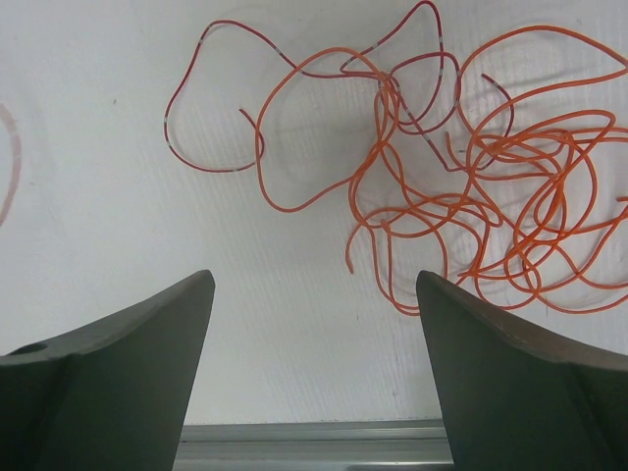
Operator: Of the spot at column 68, row 247 and the spot at column 550, row 401, which lies nearer to the camera?
Robot: the spot at column 550, row 401
Operator: Camera-to-spot at column 275, row 104 range? Give it in cm.
Robot: 22.0 centimeters
Operator: Estimate the distance that separates the spot at column 295, row 27 and the spot at column 380, row 311. Give it in cm.
Robot: 17.4 centimeters
Operator: I'm trying to figure out if the spot at column 380, row 311 or the spot at column 295, row 27 is closer to the camera. Which?
Robot: the spot at column 295, row 27
Operator: what depth is the spot at column 347, row 78 at
Give it in cm.
Robot: 20.6 centimeters
Operator: What is the depth value of the spot at column 518, row 262? Give it in cm.
Robot: 21.9 centimeters
